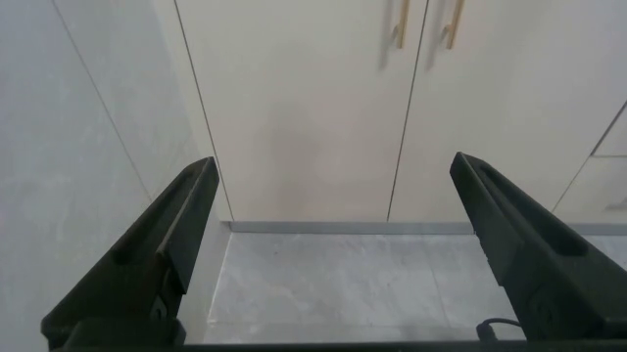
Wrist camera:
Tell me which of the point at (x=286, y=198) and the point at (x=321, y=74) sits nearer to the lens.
The point at (x=321, y=74).
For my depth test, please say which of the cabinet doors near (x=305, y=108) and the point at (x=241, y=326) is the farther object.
The point at (x=241, y=326).
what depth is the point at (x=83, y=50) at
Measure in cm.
37.0 cm.
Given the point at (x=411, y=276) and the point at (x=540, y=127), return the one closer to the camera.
The point at (x=540, y=127).
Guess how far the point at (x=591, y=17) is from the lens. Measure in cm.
49.8 cm.
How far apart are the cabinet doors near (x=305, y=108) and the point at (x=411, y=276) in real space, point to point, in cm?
50.9 cm.
